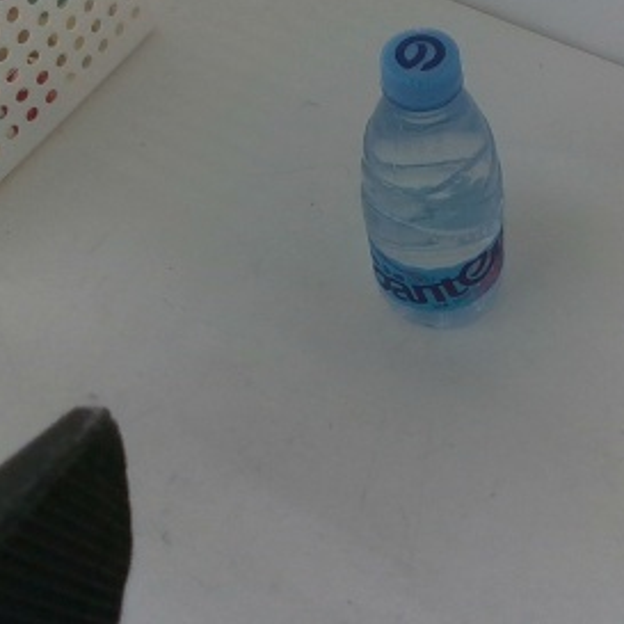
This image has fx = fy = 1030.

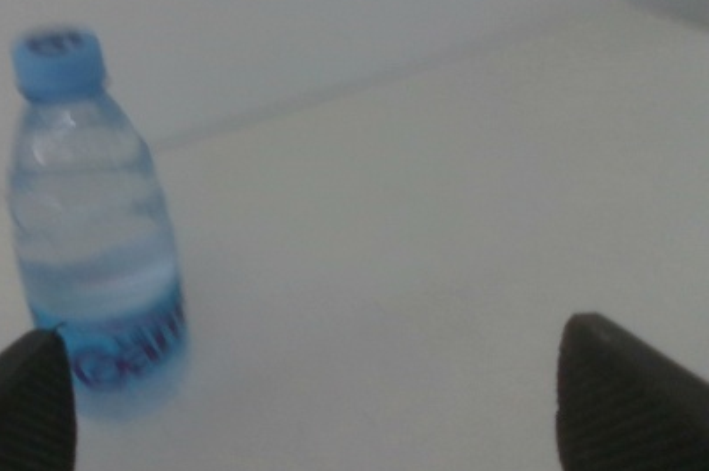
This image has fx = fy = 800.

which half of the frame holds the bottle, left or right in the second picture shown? left
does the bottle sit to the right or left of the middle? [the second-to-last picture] right
